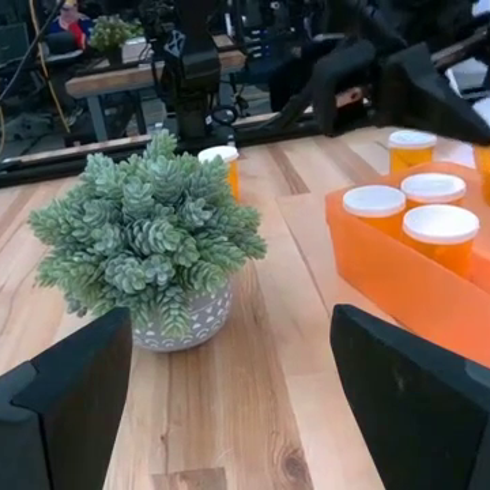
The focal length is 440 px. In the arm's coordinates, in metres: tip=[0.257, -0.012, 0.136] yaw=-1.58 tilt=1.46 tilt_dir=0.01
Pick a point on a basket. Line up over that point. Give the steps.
Basket: at (396, 276)
Spot straight below the gripper: below the picture
Offset right in the picture ≈ 0.112 m
Offset up in the picture ≈ 0.172 m
Picture right, in the arm's axes = (cos(yaw), sin(yaw)) = (cos(-1.58), sin(-1.58)) = (-0.009, -1.000)
Picture up, in the arm's axes = (-sin(yaw), cos(yaw)) = (1.000, -0.009)
Move = offset right × picture right + offset up × picture up = 0.112 × (-0.009, -1.000) + 0.172 × (1.000, -0.009) = (0.171, -0.114) m
Goal = tip + move = (0.257, -0.012) + (0.171, -0.114) = (0.428, -0.126) m
Distance to move = √(0.171² + (-0.114)²) = 0.206 m
Lined up to begin with (within 0.02 m)? 0.206 ≥ 0.02, so no
